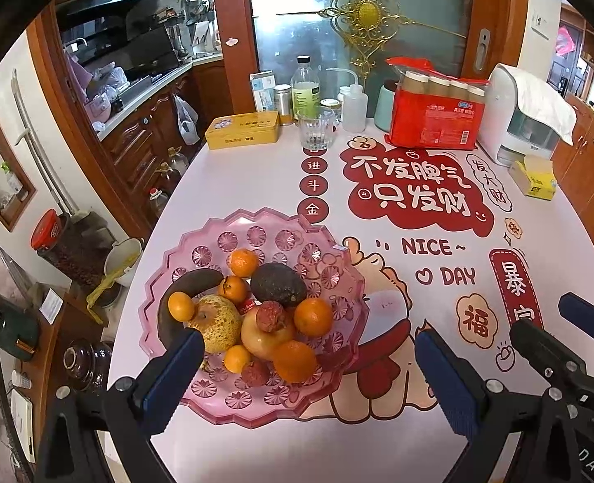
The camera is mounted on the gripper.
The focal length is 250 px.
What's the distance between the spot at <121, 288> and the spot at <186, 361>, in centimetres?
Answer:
Approximately 147.2 centimetres.
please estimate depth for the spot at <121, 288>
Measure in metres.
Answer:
Approximately 1.182 metres.
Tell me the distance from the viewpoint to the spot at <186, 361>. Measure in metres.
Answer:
Approximately 0.087 metres.
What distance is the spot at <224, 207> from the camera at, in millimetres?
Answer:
Approximately 467 millimetres.
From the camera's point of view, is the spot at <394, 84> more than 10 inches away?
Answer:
Yes.
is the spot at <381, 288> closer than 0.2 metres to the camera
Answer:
No.
